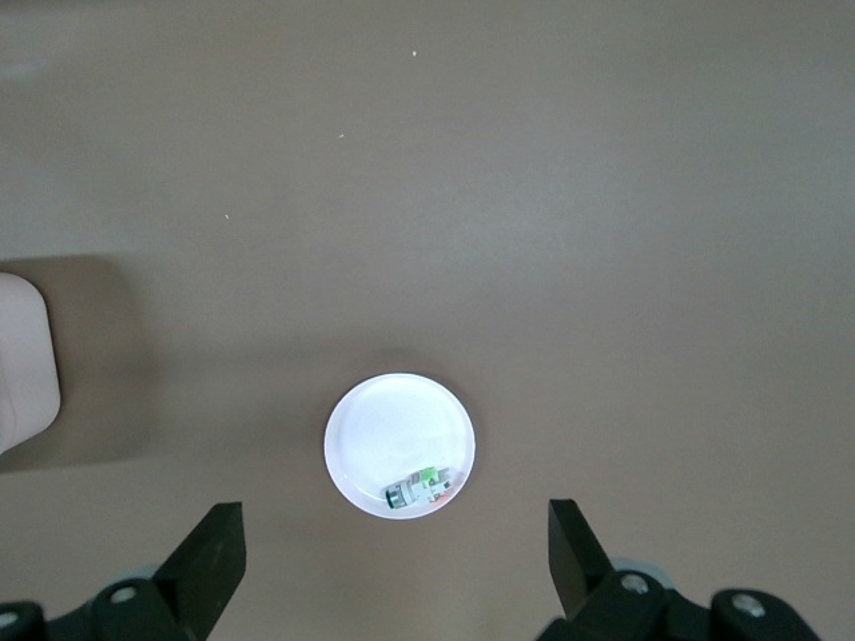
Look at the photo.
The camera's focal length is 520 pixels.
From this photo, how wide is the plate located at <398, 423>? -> 18.4cm
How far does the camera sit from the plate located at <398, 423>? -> 64.2cm
